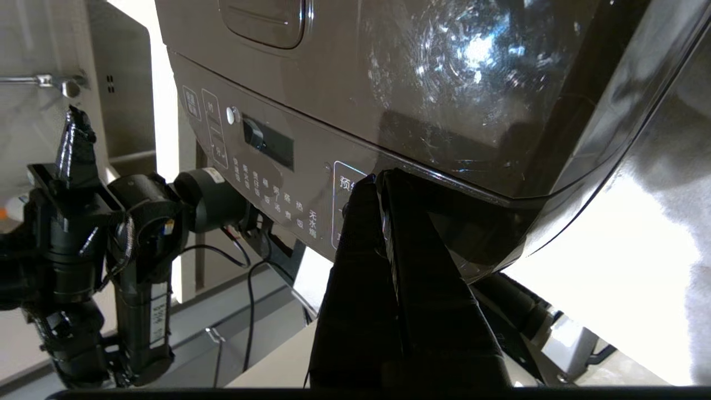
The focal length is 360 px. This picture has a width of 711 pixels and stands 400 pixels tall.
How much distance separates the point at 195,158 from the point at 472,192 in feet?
2.609

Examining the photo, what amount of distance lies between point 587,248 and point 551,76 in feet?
0.768

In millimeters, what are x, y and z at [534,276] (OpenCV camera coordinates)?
(154, 65, 309)

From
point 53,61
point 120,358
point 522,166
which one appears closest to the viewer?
point 522,166

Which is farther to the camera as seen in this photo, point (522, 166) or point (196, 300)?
point (196, 300)

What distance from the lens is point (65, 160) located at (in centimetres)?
34.4

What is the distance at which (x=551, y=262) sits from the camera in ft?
0.958

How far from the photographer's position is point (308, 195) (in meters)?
0.180

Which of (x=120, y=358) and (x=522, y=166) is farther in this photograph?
(x=120, y=358)

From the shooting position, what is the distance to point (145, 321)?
19.43 inches

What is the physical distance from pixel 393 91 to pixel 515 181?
0.160 feet

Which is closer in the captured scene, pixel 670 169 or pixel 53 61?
pixel 670 169

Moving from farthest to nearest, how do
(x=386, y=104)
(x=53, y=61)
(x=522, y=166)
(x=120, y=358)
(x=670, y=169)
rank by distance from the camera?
(x=53, y=61), (x=120, y=358), (x=670, y=169), (x=386, y=104), (x=522, y=166)

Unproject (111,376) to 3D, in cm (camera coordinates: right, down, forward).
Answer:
(-36.2, 26.0, 52.3)

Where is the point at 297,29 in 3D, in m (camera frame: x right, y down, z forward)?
(-0.023, -0.067, 0.139)

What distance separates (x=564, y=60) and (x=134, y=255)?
465 mm

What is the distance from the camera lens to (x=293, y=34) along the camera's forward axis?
0.143 metres

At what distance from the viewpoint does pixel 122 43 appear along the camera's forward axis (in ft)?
3.418

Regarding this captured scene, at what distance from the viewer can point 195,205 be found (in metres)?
0.456

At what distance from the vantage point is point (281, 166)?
18.7 centimetres

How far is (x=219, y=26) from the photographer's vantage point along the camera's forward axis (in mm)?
180

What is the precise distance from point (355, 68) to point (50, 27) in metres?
1.185

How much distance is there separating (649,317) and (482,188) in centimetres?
24.3
